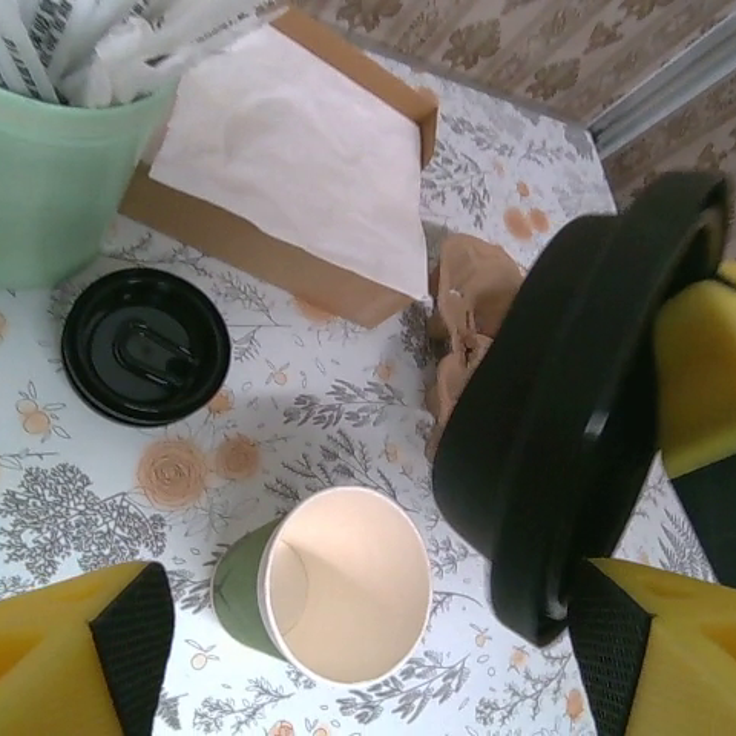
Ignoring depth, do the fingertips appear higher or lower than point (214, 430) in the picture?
Lower
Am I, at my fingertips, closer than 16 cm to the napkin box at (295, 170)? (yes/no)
No
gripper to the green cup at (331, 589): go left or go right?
left
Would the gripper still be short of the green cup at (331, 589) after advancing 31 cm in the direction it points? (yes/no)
No
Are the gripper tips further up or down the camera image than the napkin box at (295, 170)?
Down
